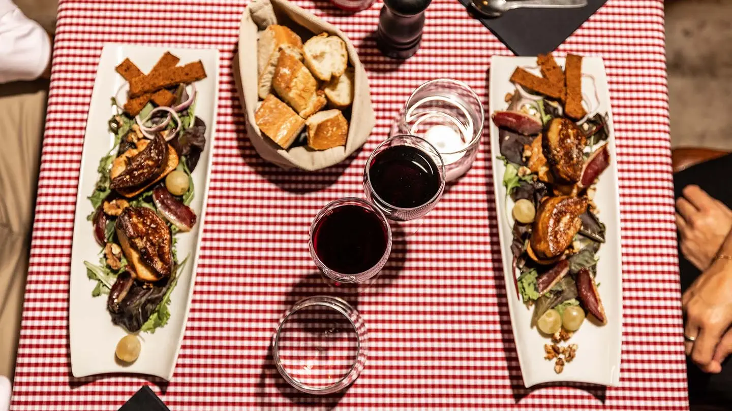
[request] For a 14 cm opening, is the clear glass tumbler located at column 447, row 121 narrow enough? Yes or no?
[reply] Yes
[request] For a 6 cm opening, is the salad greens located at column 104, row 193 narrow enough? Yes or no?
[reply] No
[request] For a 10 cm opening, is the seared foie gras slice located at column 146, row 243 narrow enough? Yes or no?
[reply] Yes
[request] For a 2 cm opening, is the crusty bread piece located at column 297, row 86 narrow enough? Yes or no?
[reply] No
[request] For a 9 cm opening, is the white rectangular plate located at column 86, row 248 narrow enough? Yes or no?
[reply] No
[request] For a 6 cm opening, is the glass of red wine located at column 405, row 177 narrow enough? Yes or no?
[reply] No
